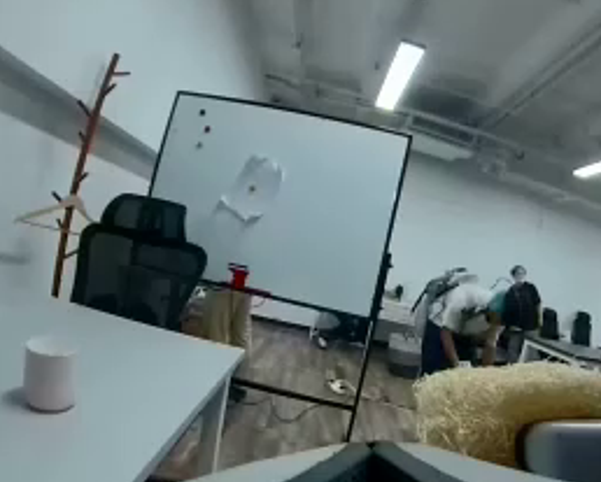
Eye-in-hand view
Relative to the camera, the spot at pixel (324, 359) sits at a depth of 330 cm.
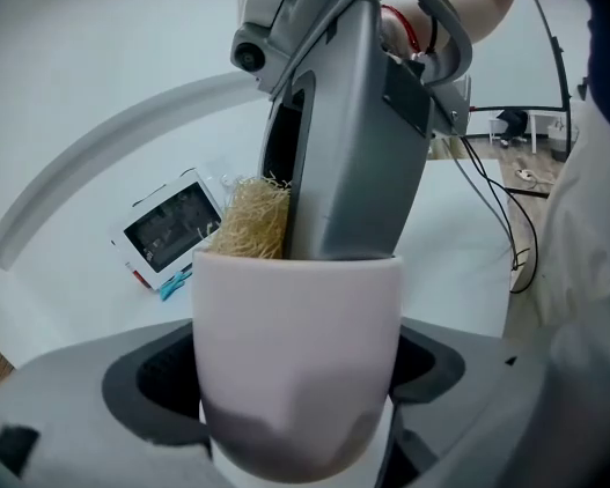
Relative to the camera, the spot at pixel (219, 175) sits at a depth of 47 cm.
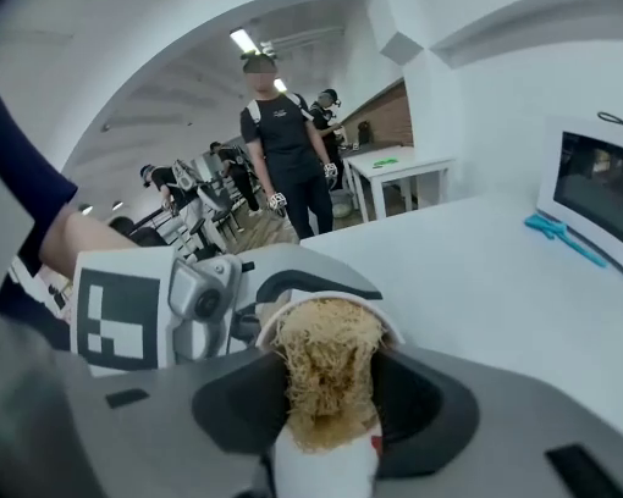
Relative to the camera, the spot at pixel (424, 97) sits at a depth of 91 cm.
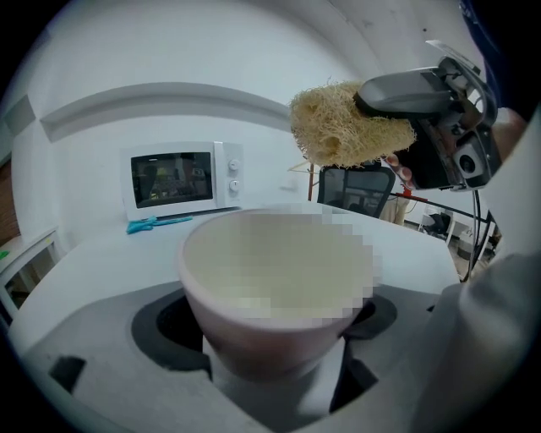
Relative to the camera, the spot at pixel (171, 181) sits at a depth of 34 cm.
